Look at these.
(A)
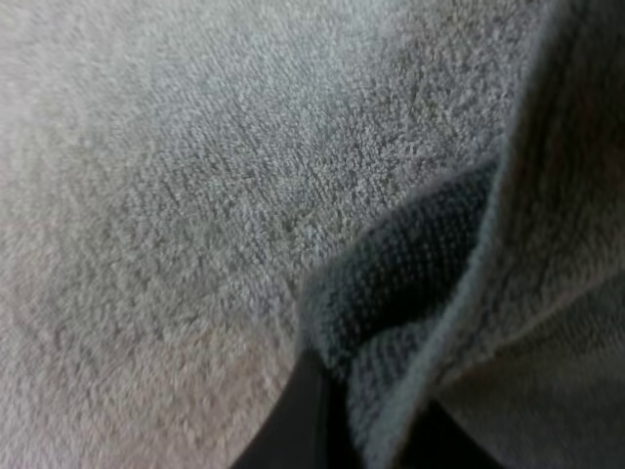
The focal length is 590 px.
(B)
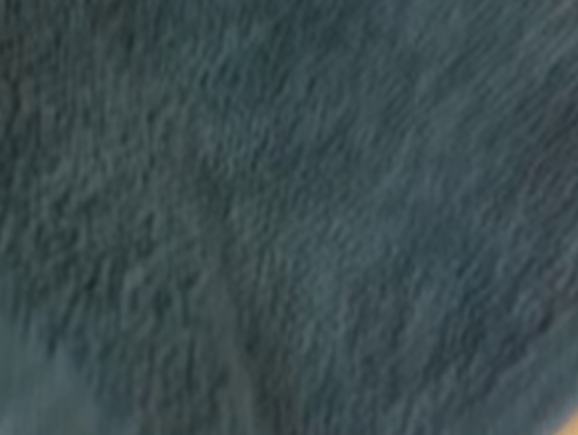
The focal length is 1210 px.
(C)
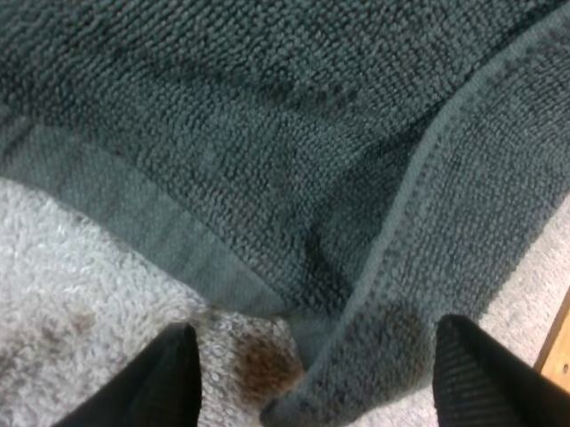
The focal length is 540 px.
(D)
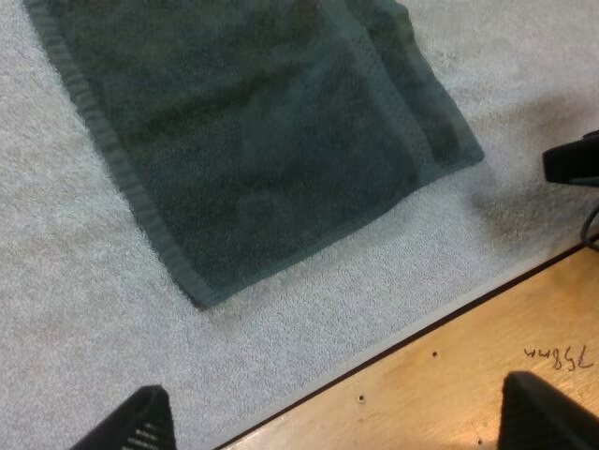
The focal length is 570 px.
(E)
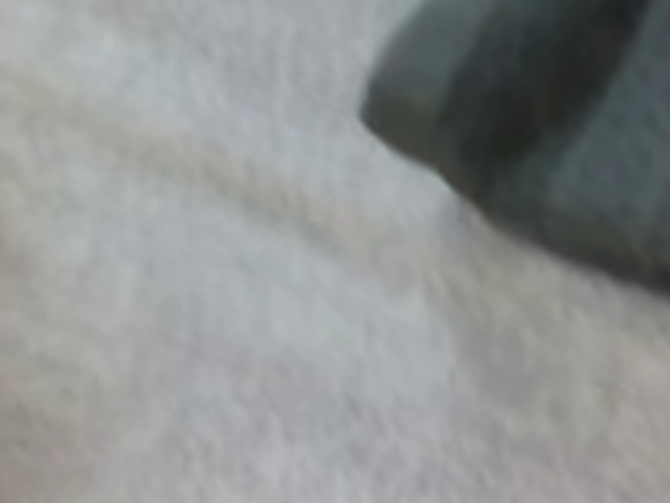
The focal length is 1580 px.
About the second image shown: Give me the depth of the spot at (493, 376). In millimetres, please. 160 millimetres
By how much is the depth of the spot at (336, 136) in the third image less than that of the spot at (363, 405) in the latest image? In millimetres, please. 293 millimetres
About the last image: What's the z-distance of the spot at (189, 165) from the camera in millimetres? 478 millimetres
